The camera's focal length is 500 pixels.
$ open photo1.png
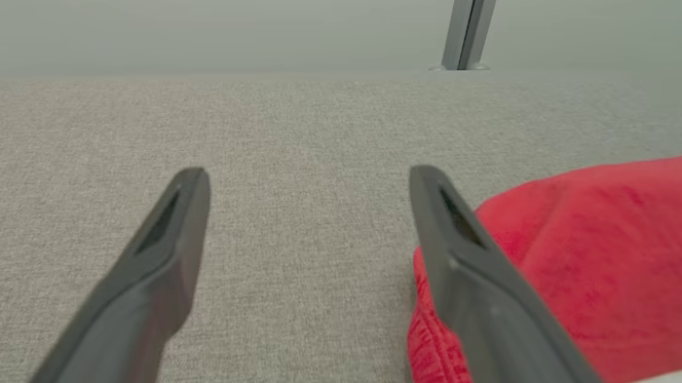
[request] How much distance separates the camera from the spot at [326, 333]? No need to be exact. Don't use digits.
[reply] Twenty-three centimetres.
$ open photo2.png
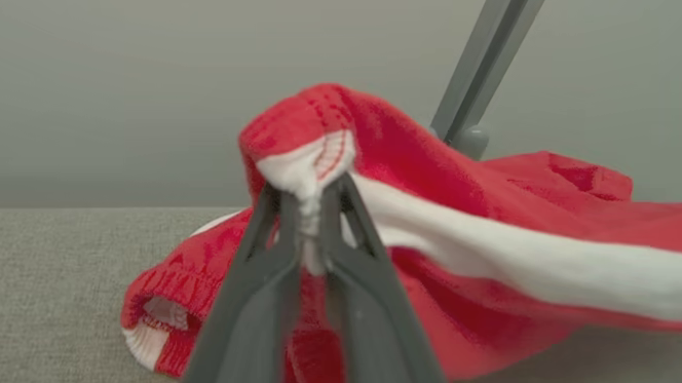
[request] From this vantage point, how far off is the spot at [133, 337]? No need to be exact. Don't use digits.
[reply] Eighteen centimetres.
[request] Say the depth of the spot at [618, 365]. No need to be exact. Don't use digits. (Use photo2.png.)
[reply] Twenty-three centimetres.
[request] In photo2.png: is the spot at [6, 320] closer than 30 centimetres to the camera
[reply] Yep.
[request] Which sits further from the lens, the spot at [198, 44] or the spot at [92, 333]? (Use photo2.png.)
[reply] The spot at [198, 44].
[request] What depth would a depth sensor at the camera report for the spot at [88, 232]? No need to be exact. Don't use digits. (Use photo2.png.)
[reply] Twenty-two centimetres.
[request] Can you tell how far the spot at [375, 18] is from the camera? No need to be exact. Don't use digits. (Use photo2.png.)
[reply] Forty-two centimetres.
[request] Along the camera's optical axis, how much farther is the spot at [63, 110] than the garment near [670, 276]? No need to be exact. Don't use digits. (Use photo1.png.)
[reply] Seventeen centimetres.
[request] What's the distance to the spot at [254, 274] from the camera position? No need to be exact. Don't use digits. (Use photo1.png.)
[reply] Twenty-five centimetres.
